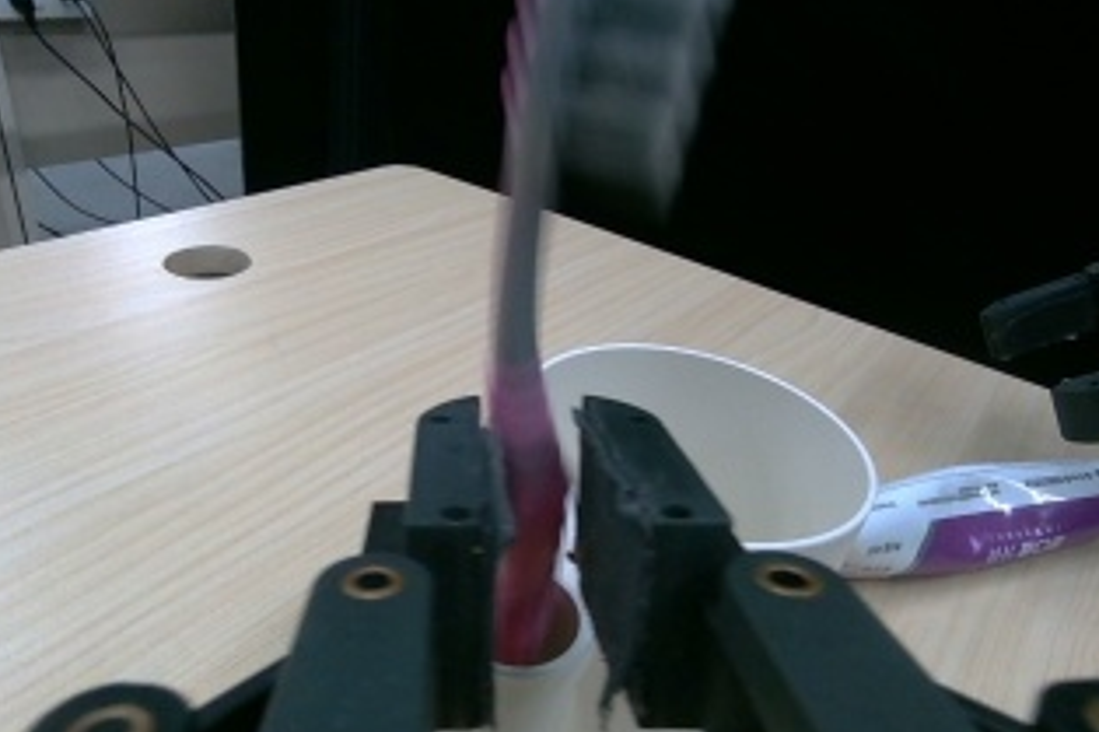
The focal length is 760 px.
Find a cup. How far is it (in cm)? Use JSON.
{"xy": [778, 457], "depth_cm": 18.7}
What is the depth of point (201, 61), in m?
1.576
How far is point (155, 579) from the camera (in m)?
0.238
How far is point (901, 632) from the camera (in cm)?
25.0
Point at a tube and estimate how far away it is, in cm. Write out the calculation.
Location: (964, 520)
Endpoints: (996, 463), (1012, 557)
Apparent span = √((1012 − 996)² + (557 − 463)²) = 95 px
True span ≈ 3.4 cm
Distance from the camera = focal length × true span / apparent span = 760 × 3.4 / 95 = 27.2 cm
